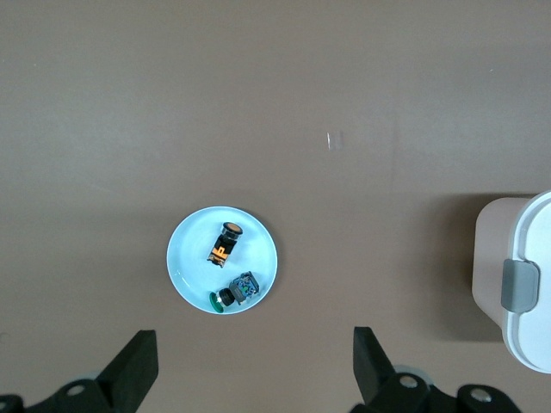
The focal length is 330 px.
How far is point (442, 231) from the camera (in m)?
0.548
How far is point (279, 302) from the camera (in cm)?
57.8
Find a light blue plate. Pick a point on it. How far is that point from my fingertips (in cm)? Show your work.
Where the fingertips would meet: at (257, 336), depth ≈ 16.4 cm
Light blue plate: at (195, 277), depth ≈ 57.6 cm
Ahead = object depth - fingertip depth = 57.6 - 16.4 = 41.2 cm
Right of the fingertips ≈ -13.2 cm
Down from the fingertips ≈ 5.4 cm
Total distance = √(ahead² + right² + down²) = √(41.2² + (-13.2)² + 5.4²) = 43.6 cm
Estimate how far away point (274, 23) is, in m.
0.518
